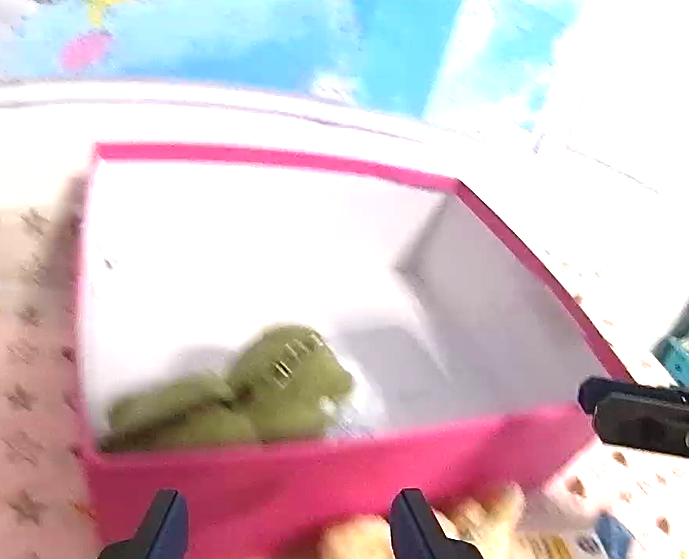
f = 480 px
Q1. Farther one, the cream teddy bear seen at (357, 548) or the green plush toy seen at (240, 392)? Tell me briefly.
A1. The farther one is the green plush toy.

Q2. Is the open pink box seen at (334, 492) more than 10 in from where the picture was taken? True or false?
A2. False.

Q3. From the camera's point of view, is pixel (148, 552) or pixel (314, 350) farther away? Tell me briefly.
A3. Pixel (314, 350), it's more distant.

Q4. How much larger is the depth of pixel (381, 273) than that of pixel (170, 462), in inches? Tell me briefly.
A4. Roughly 12.4 in farther from the camera.

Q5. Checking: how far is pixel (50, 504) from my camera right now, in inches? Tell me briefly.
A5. Approximately 7.2 in.

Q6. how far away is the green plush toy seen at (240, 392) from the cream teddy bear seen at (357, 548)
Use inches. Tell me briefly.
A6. Roughly 3.3 in in a straight line.

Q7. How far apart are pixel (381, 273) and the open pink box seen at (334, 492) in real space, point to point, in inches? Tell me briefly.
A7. Roughly 11.3 in.

